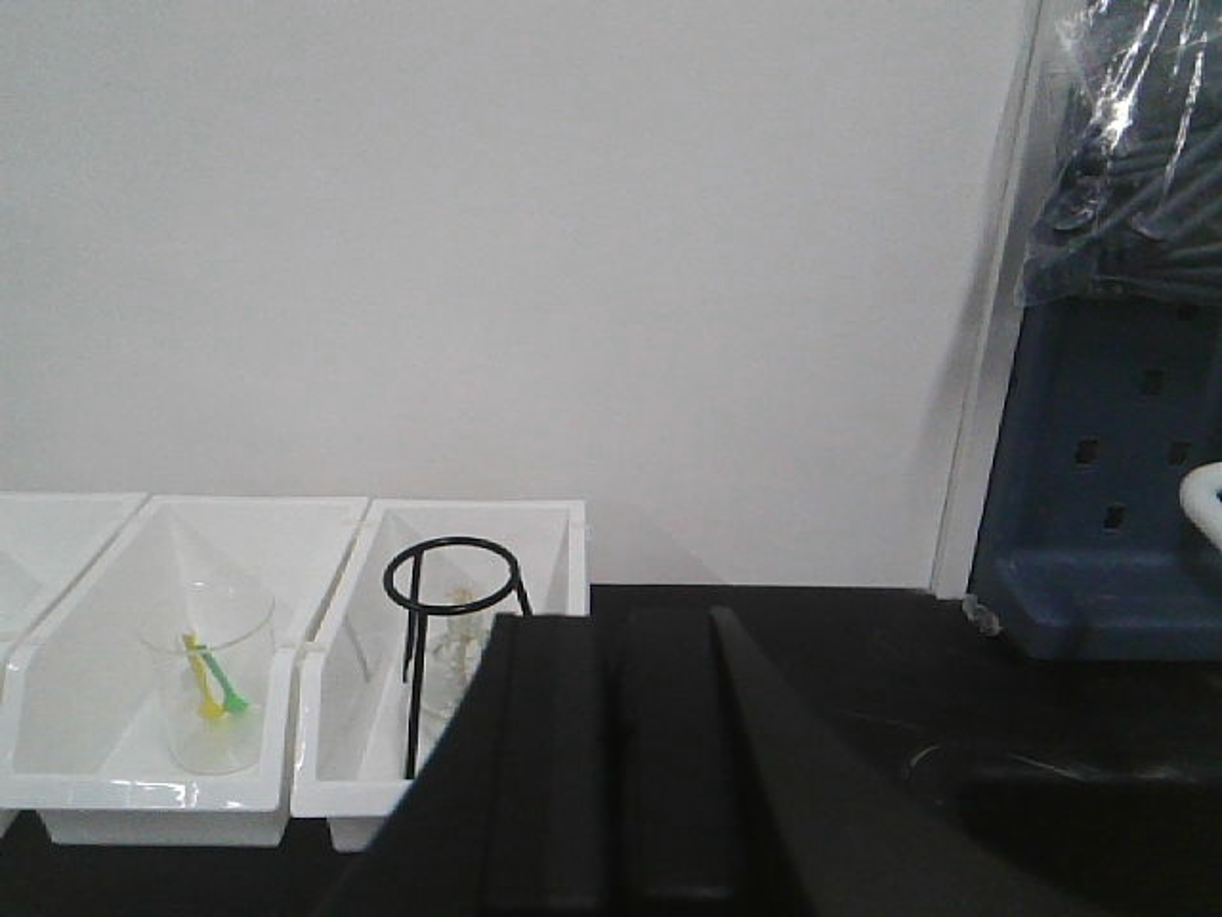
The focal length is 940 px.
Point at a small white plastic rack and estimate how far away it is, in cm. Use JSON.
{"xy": [86, 759], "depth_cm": 57.6}
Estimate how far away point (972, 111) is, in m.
0.644
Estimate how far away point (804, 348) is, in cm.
71.3
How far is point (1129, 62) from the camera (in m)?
0.579
